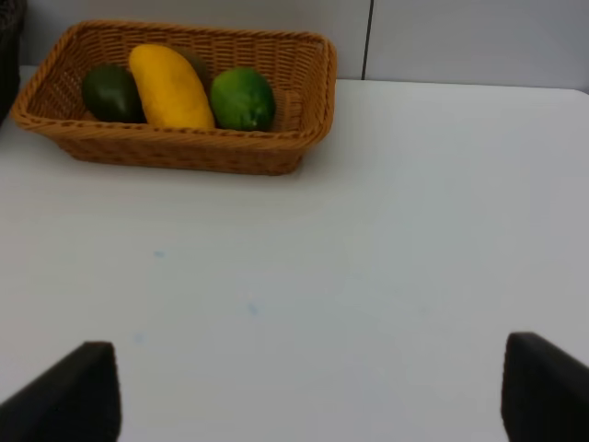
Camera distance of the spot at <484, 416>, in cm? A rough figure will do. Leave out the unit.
38
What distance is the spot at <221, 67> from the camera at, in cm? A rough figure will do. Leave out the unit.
62
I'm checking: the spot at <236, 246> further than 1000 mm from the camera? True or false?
False
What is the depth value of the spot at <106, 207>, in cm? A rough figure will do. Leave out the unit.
51
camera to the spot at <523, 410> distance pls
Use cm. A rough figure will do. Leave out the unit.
12
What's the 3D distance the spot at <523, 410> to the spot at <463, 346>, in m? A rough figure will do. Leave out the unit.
0.31
